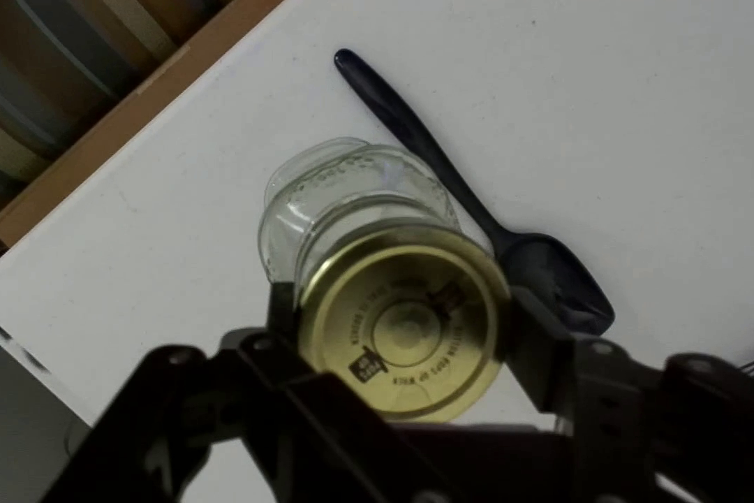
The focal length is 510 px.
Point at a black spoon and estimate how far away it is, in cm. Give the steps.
Location: (542, 267)
Opposite edges: (374, 114), (607, 328)
Size in pixels = sqrt((607 - 374)**2 + (328 - 114)**2) = 316 px
Physical size ~ 20.5 cm
Distance = focal length * physical size / size in pixels = 510 * 20.5 / 316 = 33.1 cm
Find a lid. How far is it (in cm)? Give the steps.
Location: (406, 294)
Opposite edges: (327, 257), (494, 376)
Size in pixels = sqrt((494 - 327)**2 + (376 - 257)**2) = 205 px
Physical size ~ 6.3 cm
Distance = focal length * physical size / size in pixels = 510 * 6.3 / 205 = 15.7 cm
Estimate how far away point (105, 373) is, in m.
0.373
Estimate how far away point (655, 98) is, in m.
0.332
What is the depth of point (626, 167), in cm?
34.3
